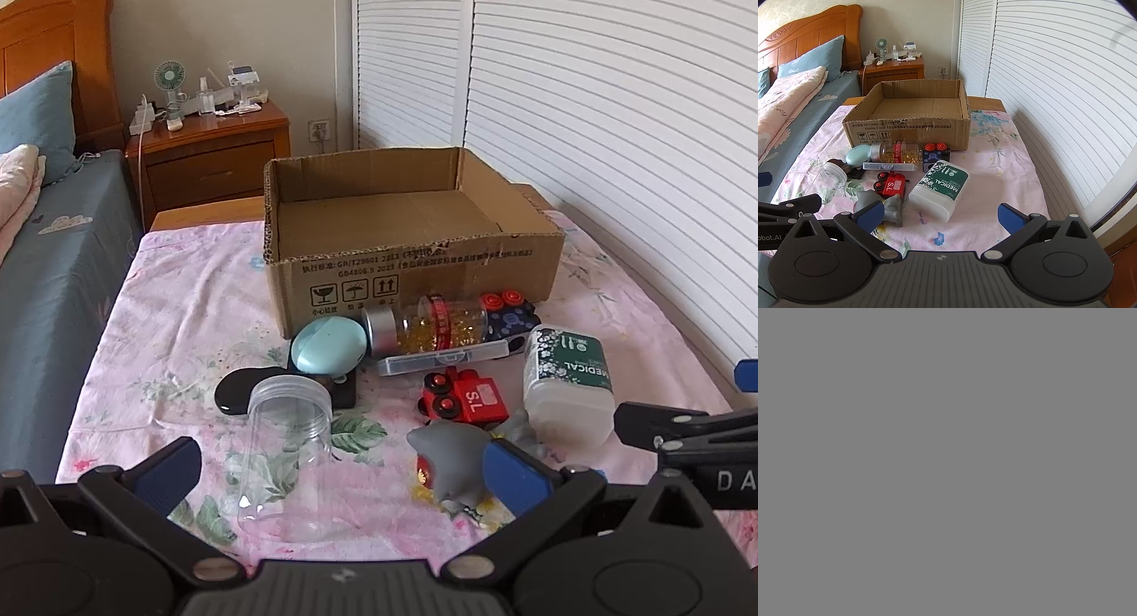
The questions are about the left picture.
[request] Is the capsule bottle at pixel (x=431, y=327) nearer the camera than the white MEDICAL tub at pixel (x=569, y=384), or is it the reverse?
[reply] white MEDICAL tub
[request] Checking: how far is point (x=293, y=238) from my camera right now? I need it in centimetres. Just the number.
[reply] 45.1
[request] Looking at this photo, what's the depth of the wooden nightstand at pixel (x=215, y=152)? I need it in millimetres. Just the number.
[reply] 1102
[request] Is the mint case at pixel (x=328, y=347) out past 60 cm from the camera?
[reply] Nope.
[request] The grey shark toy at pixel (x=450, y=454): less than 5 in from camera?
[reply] Nope.
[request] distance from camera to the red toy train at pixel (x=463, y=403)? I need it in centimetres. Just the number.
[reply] 27.2
